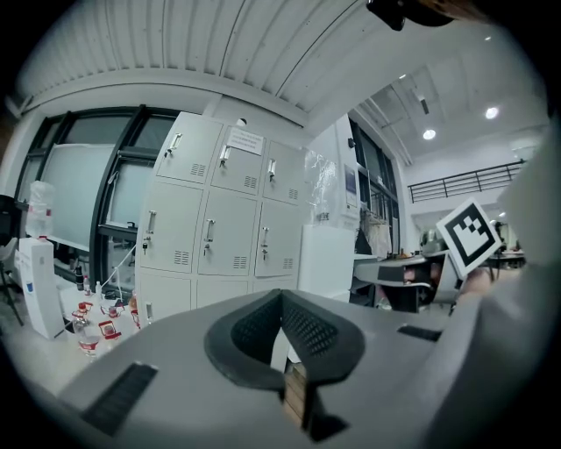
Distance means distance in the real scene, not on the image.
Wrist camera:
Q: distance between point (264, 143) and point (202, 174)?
45.2 cm

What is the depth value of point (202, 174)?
63.7 cm

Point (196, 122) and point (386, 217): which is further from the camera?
point (386, 217)

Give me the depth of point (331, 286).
83.7 cm

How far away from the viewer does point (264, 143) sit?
81.1 cm

